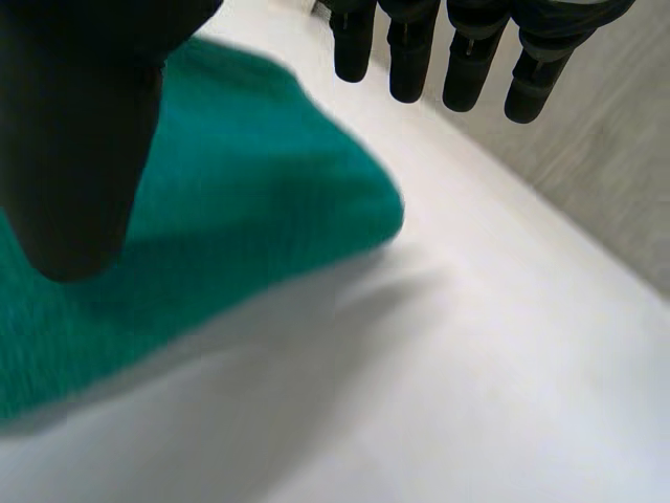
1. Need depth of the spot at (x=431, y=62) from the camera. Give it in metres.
0.699 m
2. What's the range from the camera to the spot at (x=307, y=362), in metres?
0.175 m
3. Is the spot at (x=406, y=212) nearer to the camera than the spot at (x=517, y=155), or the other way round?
The spot at (x=406, y=212)
